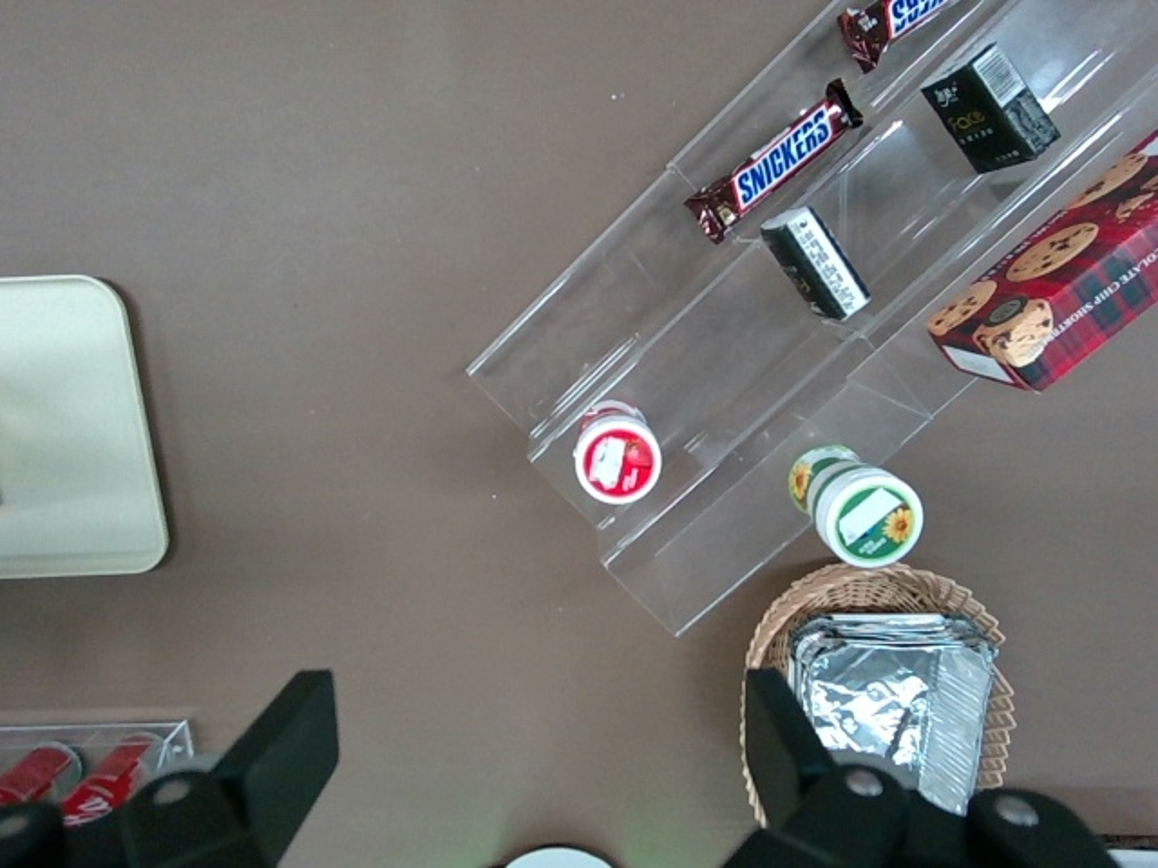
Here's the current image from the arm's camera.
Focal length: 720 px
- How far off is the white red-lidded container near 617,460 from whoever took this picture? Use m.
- 0.408 meters
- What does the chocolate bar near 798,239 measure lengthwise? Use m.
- 0.071 meters
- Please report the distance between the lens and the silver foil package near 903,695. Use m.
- 0.582 meters
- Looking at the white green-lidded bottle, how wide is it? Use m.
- 0.047 meters
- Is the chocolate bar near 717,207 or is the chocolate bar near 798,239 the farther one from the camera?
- The chocolate bar near 717,207
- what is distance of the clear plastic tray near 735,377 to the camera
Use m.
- 0.599 meters
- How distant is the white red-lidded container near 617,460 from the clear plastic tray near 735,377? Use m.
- 0.227 meters
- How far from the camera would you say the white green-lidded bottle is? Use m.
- 0.370 meters
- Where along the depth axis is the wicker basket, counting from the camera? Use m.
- 0.616 meters
